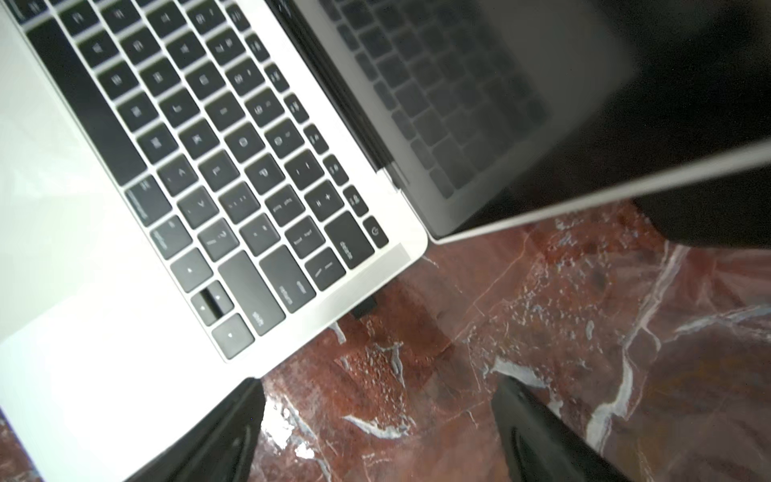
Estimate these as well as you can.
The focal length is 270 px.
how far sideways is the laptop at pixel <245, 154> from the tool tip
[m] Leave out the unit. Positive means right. -0.072
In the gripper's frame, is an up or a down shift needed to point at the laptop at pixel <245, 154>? up
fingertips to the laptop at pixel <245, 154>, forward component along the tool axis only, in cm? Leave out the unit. 8.3
